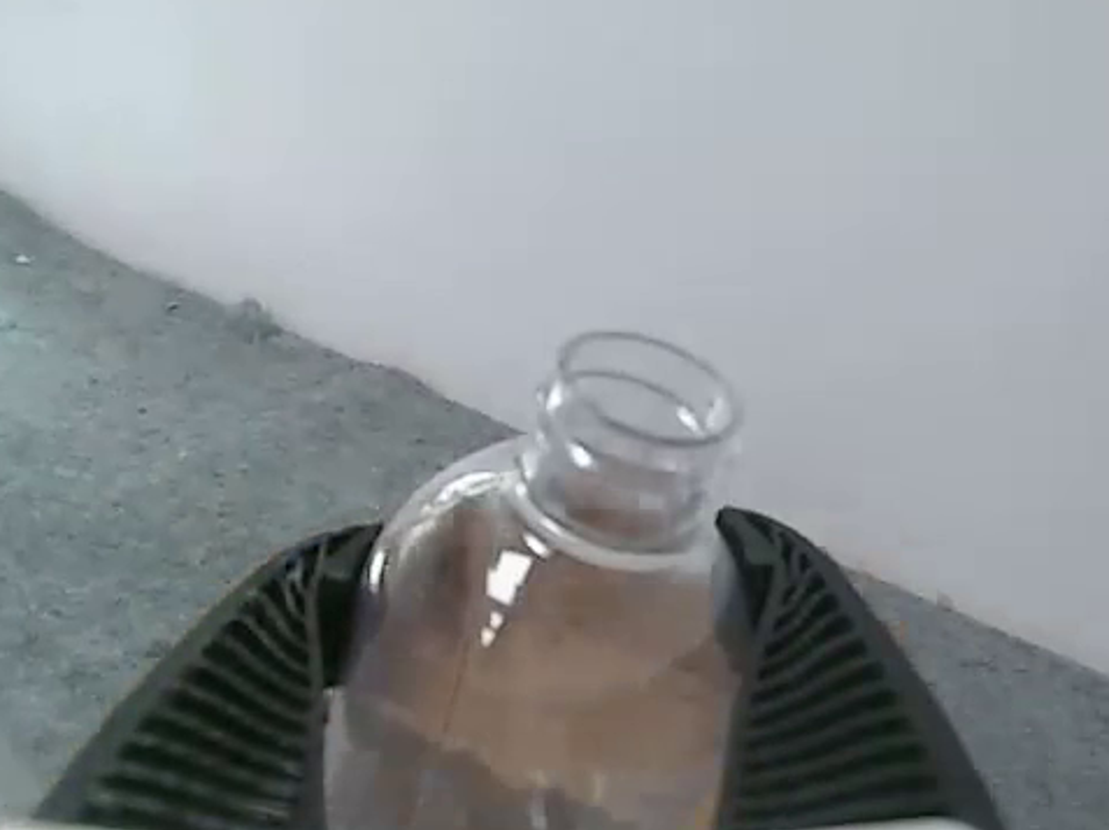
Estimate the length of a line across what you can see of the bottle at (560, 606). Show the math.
Real span ~ 4.2 cm
Edges: (359, 606), (740, 606)
Span in the image = 740 - 359 = 381 px
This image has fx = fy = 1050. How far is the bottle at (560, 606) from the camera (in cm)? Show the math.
Depth = focal length * real span / span in the image = 1050 * 4.2 / 381 = 11.6 cm
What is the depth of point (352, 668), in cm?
11.3
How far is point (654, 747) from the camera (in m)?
0.11
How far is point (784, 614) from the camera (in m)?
0.11
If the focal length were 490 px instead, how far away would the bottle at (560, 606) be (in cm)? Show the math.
Depth = focal length * real span / span in the image = 490 * 4.2 / 381 = 5.4 cm
